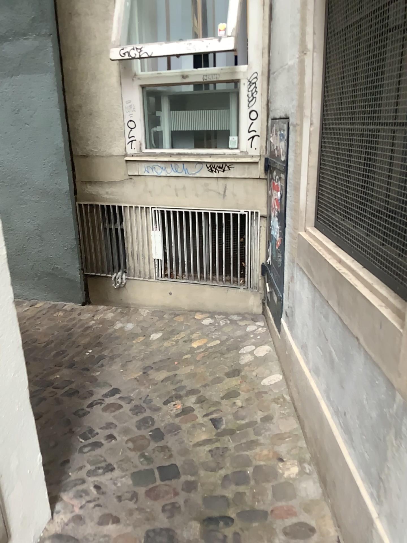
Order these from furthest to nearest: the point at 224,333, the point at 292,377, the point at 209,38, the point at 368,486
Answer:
the point at 209,38, the point at 224,333, the point at 292,377, the point at 368,486

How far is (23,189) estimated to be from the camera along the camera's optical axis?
3.86m

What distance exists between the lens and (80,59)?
3.31 meters

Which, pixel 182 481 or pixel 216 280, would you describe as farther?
pixel 216 280

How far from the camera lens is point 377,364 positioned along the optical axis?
4.12 feet

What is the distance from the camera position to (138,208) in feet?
11.6

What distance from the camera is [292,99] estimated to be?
7.52 feet

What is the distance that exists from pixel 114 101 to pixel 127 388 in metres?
2.04

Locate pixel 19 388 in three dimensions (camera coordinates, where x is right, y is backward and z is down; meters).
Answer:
(-0.62, -1.52, 0.41)

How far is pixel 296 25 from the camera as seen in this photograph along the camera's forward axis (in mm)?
2066

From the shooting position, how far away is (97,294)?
3.91 m

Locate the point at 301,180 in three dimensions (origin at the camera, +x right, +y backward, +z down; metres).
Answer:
(0.46, -2.12, -0.40)

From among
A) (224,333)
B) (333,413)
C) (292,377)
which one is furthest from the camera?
(224,333)

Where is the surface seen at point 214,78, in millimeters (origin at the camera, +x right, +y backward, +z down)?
(76, -2984, -1239)

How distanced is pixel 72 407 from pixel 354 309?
172 centimetres

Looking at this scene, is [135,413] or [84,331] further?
[84,331]

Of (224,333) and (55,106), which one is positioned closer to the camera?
(224,333)

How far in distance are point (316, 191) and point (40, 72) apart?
2.48 m

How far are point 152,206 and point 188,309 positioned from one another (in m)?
0.87

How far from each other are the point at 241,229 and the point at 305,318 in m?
1.37

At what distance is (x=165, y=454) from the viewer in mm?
2096

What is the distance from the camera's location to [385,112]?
1.35 meters

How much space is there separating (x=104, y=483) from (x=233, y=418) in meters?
0.71
